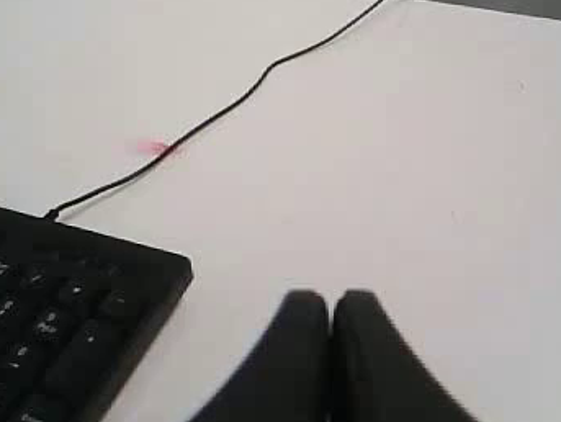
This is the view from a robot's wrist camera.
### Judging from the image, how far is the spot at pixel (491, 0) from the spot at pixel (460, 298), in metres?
about 0.886 metres

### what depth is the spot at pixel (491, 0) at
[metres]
about 1.167 metres

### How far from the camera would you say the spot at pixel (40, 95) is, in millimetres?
about 518 millimetres

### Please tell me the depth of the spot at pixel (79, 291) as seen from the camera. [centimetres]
about 35.1 centimetres

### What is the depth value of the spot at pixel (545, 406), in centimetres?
about 33.7 centimetres

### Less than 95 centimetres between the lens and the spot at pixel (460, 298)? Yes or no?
yes

